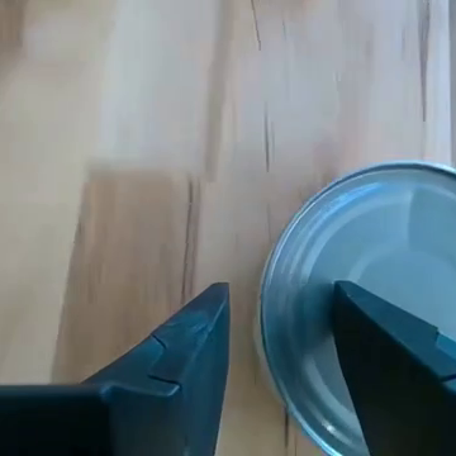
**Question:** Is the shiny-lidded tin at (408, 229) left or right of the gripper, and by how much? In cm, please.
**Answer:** 3.4 cm to the right

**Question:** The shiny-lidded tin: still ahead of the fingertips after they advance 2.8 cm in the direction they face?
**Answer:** no

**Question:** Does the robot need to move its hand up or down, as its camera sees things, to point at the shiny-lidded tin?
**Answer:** up

